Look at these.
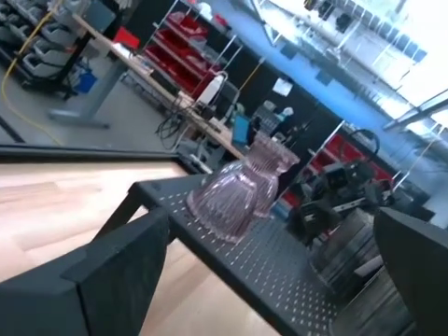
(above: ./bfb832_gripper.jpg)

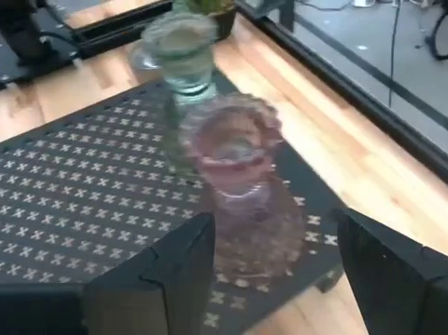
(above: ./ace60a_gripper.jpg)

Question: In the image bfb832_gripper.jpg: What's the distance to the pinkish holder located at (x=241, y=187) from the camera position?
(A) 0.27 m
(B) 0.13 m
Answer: A

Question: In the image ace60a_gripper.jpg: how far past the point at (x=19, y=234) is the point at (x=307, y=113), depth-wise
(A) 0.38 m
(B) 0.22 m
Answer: B

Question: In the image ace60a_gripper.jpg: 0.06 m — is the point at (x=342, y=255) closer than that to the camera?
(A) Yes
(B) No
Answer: B

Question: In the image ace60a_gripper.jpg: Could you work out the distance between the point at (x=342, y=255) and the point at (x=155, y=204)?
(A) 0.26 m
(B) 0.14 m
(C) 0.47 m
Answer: B

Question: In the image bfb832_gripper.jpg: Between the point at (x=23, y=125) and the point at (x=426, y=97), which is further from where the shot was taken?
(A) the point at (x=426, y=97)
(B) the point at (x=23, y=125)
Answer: A

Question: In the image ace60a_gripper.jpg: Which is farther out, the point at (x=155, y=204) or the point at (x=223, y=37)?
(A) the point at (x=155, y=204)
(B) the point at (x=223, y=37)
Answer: B

